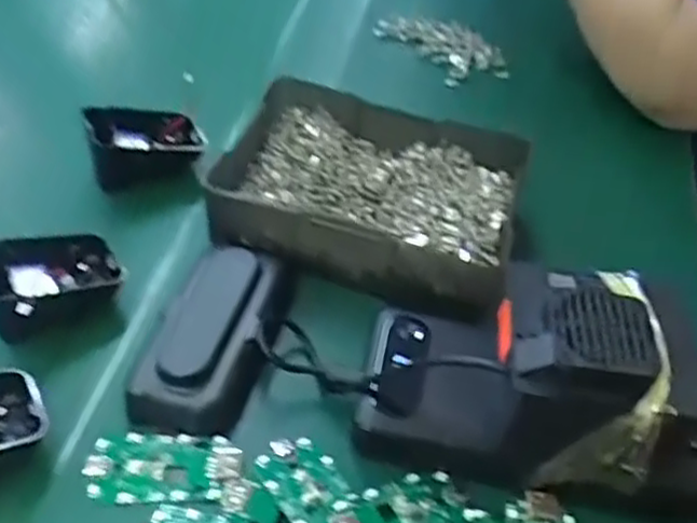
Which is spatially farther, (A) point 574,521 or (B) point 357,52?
(B) point 357,52

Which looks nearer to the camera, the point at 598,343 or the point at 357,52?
the point at 598,343

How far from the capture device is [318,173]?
0.454 m

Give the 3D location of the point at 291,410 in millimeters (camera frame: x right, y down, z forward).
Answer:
(-27, 72, 370)

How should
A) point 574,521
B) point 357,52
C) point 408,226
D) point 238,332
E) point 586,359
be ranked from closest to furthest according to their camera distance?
point 586,359 → point 574,521 → point 238,332 → point 408,226 → point 357,52

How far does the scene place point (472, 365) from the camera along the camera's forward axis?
30.7cm

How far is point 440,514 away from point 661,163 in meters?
0.368

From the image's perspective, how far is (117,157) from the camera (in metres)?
0.453

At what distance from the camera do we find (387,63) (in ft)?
2.021

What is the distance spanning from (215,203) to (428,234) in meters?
0.113

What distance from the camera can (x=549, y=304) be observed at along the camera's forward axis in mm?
306

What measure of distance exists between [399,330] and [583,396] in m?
0.098

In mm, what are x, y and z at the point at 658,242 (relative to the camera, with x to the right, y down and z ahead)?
(261, -16, 651)

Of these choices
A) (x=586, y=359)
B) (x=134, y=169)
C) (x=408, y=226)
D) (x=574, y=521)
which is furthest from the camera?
(x=134, y=169)

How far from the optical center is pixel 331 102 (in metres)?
0.464

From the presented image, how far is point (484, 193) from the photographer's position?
43.0 centimetres

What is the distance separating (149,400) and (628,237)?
471 millimetres

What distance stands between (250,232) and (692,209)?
1.253ft

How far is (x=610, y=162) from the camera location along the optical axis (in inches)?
24.18

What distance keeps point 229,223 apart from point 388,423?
0.143m

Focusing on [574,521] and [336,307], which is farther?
[336,307]

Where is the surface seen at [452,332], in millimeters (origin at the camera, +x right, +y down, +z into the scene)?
(49, 34, 365)

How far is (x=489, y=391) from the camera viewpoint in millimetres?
309
